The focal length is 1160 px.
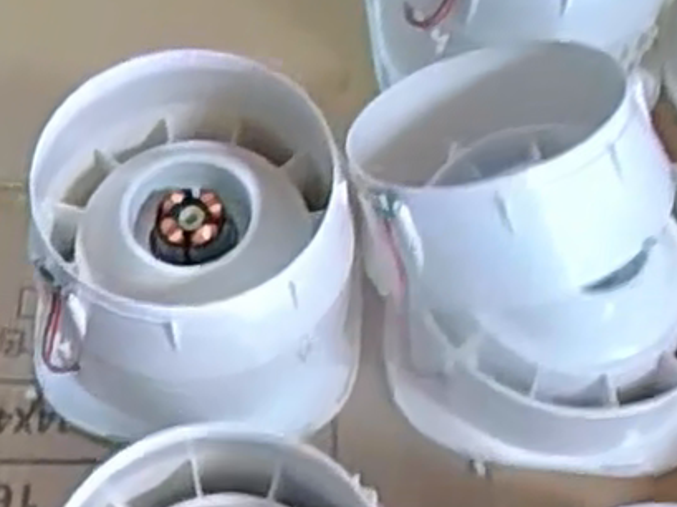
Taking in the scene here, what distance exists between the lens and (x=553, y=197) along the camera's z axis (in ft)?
1.379

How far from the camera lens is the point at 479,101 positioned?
19.91 inches

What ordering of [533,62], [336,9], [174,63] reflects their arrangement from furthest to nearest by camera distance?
[336,9] → [533,62] → [174,63]

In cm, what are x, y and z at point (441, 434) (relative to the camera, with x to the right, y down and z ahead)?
(4.1, 7.3, 47.7)

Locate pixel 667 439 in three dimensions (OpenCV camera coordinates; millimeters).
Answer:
(129, 73, 469)

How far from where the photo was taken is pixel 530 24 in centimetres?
48.8

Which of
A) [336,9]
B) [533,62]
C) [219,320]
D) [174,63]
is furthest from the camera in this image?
[336,9]

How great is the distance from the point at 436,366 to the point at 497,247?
0.056 m

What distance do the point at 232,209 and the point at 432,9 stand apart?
0.134 metres

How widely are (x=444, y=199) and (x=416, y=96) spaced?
0.354 feet

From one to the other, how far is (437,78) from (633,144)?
0.348 feet

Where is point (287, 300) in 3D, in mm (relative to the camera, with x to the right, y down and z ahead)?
(-18, 16, 408)

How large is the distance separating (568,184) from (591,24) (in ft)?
0.329

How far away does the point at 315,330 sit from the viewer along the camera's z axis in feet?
1.456

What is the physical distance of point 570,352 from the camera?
0.439 meters

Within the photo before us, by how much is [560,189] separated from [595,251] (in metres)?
0.028

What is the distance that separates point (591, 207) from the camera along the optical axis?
1.393 ft

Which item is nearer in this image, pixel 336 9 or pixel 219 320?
pixel 219 320

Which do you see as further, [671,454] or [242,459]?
[671,454]

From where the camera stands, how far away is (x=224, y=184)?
0.452 m

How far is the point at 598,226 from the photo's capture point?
42.8cm

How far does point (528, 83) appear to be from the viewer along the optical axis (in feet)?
1.620

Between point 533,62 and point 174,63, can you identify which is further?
point 533,62
